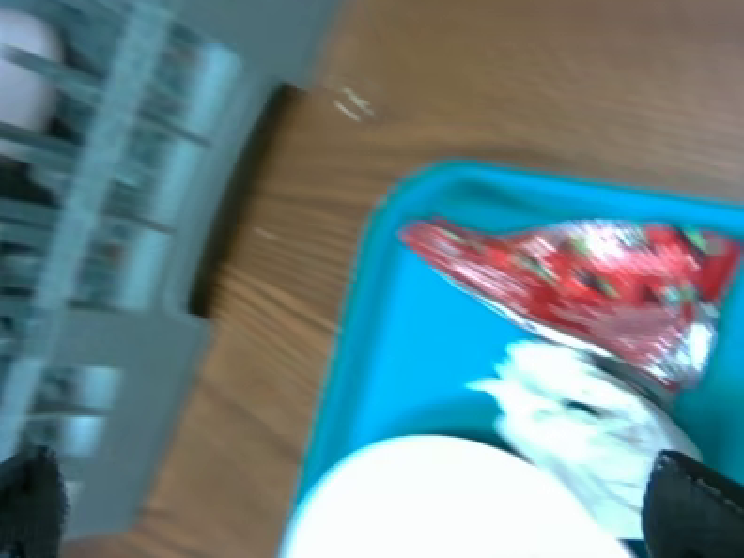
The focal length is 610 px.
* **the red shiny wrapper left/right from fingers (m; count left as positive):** -0.099
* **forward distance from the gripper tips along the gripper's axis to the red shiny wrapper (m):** 0.139
